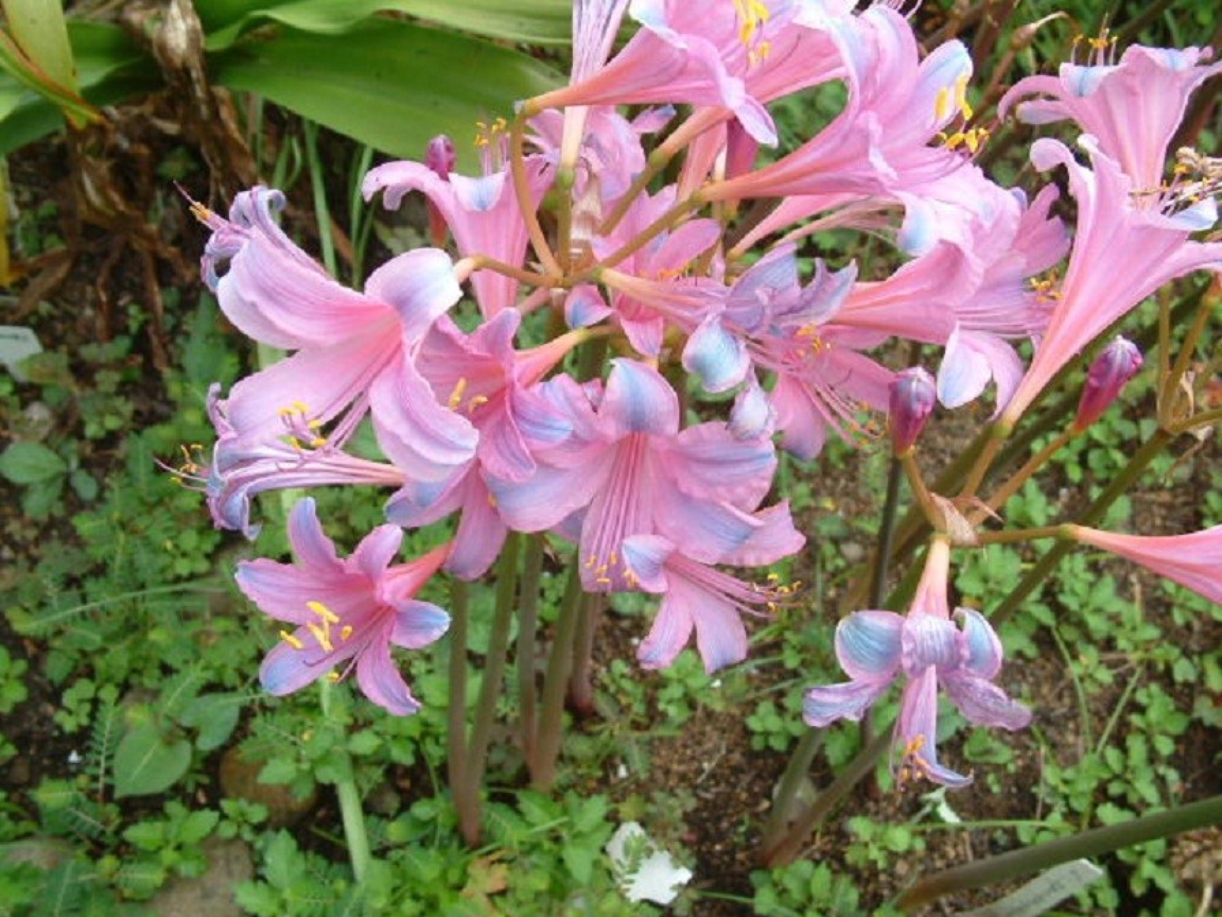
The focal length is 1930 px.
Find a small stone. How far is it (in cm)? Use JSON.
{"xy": [262, 792], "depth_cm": 101.8}
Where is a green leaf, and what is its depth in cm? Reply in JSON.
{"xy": [388, 82], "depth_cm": 104.9}
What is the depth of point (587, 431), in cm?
64.6
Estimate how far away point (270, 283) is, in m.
0.620
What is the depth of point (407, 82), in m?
1.044
